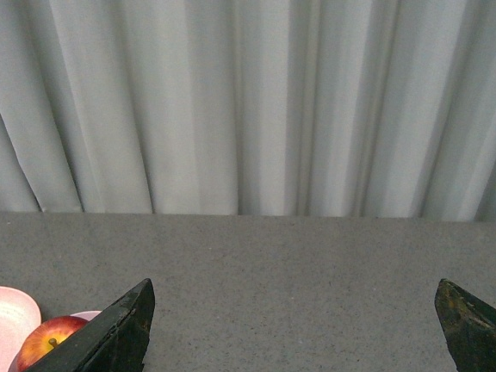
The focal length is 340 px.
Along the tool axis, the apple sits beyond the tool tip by 6 inches.
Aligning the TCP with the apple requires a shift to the left.
